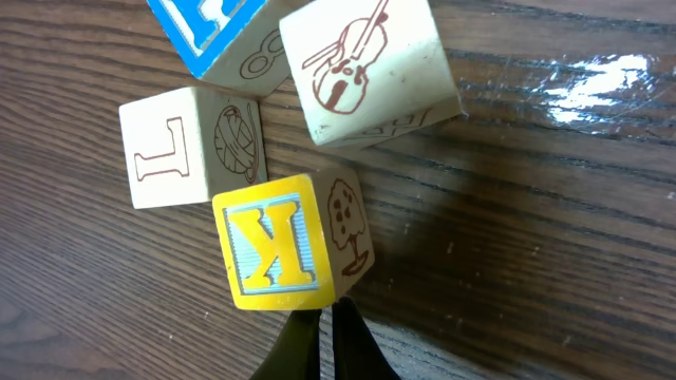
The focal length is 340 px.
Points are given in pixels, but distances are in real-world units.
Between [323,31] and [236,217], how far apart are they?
1.84 inches

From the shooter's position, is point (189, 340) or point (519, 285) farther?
point (189, 340)

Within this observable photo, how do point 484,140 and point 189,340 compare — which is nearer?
point 484,140

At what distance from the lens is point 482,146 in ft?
0.29

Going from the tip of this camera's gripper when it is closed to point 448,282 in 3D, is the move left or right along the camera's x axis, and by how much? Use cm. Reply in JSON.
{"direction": "right", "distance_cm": 3.2}

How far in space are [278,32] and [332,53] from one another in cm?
2.5

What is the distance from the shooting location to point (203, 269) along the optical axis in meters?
0.13

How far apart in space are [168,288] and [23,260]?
0.10m

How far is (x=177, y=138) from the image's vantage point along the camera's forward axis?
0.296 feet

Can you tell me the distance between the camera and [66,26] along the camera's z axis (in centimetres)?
15.0

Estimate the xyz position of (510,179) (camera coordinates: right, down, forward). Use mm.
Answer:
(45, -2, 87)

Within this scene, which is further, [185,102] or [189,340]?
[189,340]

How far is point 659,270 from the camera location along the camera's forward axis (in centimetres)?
7.7

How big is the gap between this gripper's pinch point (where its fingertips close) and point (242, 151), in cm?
5.4

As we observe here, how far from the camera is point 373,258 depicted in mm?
100

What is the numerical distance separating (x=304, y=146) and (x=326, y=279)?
4.9 centimetres

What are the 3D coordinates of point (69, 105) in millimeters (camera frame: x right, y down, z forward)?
(-121, -38, 154)

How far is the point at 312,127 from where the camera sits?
0.07 metres

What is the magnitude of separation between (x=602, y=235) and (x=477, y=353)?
44mm

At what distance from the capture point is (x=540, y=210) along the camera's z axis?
0.09 m

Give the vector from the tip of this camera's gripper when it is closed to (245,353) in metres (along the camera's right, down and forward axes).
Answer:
(-0.033, 0.026, 0.032)

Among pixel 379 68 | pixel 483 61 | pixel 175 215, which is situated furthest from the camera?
pixel 175 215

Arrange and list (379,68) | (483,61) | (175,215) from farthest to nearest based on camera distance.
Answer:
1. (175,215)
2. (483,61)
3. (379,68)

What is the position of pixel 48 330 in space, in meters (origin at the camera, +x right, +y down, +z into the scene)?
(-0.150, 0.074, 0.177)

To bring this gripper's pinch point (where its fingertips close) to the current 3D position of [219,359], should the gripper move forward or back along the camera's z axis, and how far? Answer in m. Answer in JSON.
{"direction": "forward", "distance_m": 0.037}

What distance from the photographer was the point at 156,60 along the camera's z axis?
0.13 m

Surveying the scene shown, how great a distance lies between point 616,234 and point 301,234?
0.07 metres
